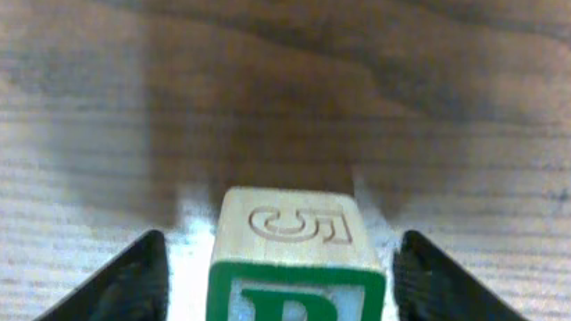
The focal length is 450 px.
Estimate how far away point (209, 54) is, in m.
0.10
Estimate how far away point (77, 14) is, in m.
0.09
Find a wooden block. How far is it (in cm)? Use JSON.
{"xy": [298, 280], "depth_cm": 7.5}
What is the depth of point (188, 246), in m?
0.11
